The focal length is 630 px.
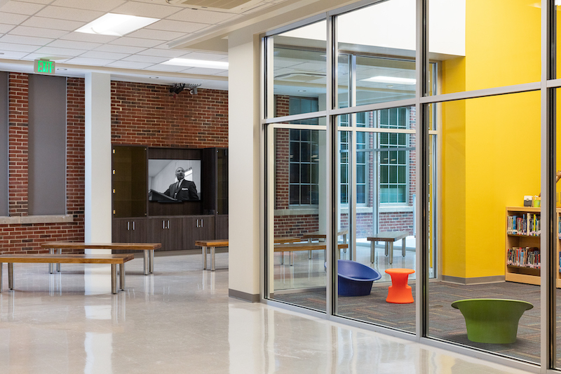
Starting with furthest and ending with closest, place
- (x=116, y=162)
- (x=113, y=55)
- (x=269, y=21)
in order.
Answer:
(x=116, y=162) → (x=113, y=55) → (x=269, y=21)

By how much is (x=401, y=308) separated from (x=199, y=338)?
68.4 inches

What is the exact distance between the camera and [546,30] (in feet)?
13.7

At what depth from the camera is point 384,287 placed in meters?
5.52

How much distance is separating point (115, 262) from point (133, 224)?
402cm

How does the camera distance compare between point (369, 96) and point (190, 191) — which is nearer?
point (369, 96)

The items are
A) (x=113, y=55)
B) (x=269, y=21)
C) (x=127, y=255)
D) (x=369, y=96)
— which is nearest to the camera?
(x=369, y=96)

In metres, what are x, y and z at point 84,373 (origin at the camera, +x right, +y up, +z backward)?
(-1.34, -1.27, -4.29)

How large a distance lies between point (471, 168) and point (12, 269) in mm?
6009

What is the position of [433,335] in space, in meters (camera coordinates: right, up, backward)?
(1.23, -1.20, -5.07)

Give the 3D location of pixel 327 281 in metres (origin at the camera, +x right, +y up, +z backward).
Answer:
(0.46, -0.92, -6.14)

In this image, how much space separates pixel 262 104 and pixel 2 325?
136 inches

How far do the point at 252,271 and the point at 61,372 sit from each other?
2.99m

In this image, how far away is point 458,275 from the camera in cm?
486

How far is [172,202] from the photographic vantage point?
40.9 ft

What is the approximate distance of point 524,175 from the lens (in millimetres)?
4301

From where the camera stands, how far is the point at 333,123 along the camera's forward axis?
6.08 m

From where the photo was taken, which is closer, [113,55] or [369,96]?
[369,96]

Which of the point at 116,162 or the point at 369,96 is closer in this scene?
the point at 369,96

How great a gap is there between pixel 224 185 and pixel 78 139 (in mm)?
2855

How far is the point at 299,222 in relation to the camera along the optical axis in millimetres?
6543

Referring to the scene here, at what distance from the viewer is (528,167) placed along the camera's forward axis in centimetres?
427

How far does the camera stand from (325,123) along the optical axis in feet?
20.3
